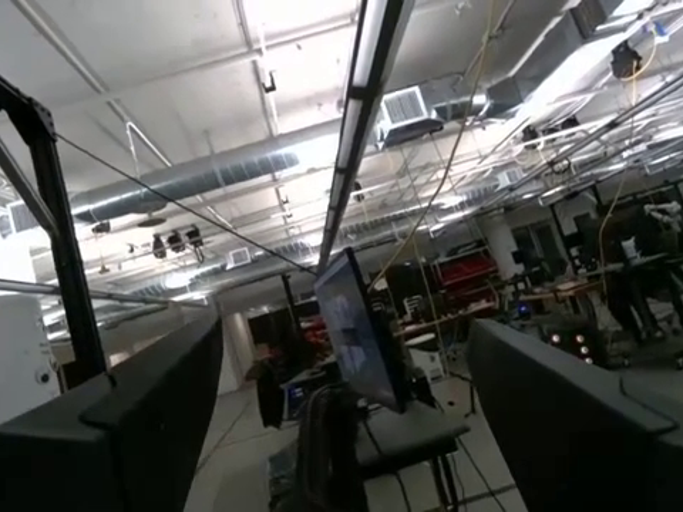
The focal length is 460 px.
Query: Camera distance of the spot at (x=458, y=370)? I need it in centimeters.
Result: 560.4
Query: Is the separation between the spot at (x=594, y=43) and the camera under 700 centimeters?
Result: Yes.
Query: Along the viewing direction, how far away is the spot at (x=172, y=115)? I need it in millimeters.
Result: 3209
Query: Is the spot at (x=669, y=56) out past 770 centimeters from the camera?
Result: No.
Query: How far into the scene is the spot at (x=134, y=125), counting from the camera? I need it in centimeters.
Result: 317.4
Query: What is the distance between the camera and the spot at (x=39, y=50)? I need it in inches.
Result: 91.3
